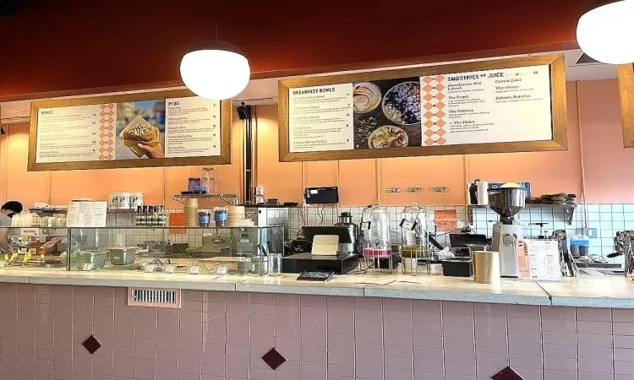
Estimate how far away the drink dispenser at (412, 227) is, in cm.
281.2
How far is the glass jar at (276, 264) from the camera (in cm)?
272.1
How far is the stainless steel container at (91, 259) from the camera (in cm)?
298.8
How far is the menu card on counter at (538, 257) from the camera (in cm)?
230.7
